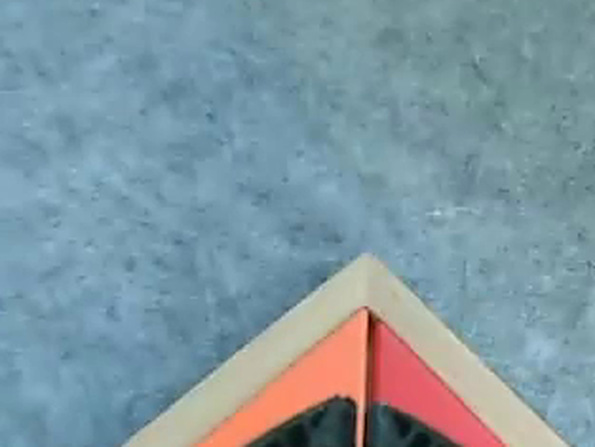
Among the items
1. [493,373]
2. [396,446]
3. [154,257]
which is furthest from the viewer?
[154,257]

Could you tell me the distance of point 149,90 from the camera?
22.1cm

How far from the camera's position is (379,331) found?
18.1cm

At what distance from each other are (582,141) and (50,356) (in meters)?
0.138

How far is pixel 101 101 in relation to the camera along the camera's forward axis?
21.9 centimetres

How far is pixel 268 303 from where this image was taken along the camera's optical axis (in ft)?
0.637

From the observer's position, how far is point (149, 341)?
19.0cm

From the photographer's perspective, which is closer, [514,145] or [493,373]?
[493,373]

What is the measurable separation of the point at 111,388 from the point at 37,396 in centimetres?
1.4

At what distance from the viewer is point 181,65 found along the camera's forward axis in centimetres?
22.6

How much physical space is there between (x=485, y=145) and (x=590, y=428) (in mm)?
76

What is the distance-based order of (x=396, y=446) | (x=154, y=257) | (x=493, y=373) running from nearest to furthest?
(x=396, y=446)
(x=493, y=373)
(x=154, y=257)

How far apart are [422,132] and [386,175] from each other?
0.054ft

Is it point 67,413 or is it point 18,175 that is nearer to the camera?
point 67,413

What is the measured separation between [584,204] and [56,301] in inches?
4.94

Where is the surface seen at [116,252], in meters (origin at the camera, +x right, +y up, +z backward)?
(-0.040, -0.007, -0.200)

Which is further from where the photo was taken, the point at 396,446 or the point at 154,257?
the point at 154,257

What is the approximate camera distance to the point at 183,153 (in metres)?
0.213

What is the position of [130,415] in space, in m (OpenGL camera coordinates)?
(-0.034, -0.040, -0.182)

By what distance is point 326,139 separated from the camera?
0.707 feet

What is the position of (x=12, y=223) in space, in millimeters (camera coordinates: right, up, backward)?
(-63, 0, -202)

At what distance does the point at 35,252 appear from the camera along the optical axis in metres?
0.199
